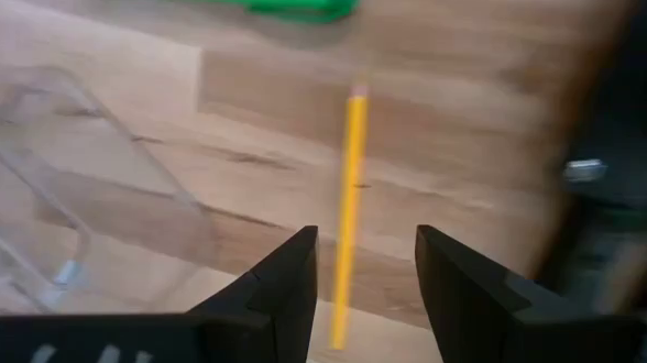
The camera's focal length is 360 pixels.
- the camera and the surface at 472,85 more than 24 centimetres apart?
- no
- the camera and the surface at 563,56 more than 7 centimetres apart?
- yes
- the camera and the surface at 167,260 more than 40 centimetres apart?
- no
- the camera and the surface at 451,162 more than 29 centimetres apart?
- no
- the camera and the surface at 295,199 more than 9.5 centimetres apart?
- yes
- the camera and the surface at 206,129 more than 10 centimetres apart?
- yes
